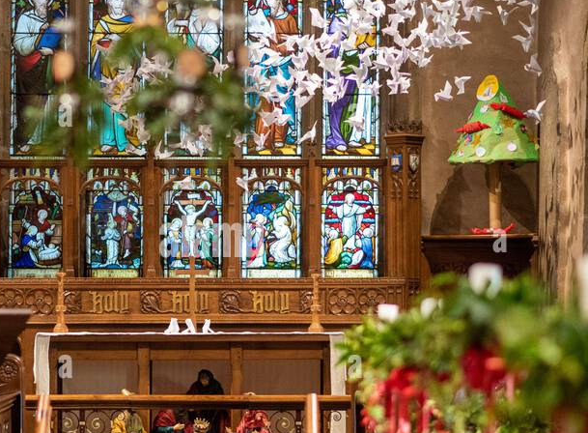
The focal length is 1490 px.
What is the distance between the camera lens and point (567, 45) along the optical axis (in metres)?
10.4

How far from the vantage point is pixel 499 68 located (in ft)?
37.9

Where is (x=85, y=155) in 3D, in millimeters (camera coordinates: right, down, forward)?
(-559, -165, 3972)

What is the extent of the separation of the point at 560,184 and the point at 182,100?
6537 mm

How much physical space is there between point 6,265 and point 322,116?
9.05 feet

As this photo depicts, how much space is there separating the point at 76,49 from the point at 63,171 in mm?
1245

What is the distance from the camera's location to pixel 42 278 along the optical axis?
1090 cm

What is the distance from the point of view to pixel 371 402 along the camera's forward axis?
4944 mm

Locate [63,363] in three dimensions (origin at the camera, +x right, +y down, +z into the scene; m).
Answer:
(-1.61, 1.03, 10.30)

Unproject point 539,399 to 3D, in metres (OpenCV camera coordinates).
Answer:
(0.50, 0.37, 3.06)

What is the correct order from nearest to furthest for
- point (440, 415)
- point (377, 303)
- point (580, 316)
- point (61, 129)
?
point (580, 316)
point (61, 129)
point (440, 415)
point (377, 303)

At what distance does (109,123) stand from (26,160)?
3.00 feet

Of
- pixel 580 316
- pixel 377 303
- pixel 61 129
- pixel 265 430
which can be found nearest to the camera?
pixel 580 316

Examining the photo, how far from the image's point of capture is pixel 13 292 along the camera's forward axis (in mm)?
10794

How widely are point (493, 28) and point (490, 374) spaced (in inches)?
331

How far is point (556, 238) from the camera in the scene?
1054 cm

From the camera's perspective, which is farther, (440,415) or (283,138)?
(283,138)

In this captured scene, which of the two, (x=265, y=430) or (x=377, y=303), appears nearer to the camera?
(x=265, y=430)

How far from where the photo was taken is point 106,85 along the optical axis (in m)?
11.3

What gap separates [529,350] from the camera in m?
3.02

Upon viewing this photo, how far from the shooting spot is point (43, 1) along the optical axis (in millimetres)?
11978

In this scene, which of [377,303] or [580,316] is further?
[377,303]

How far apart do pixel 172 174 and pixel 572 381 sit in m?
8.41
